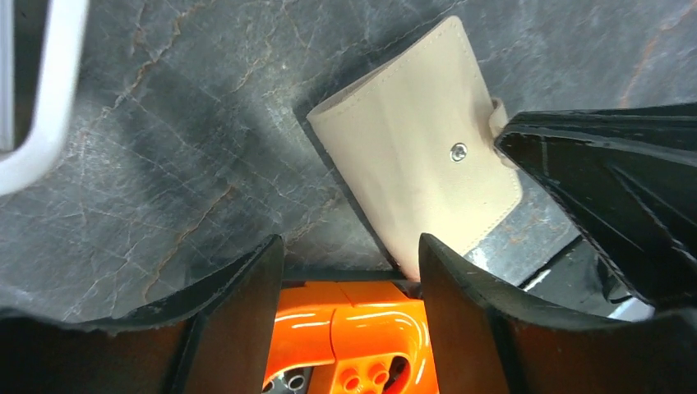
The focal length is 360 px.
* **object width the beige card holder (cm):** 7.7
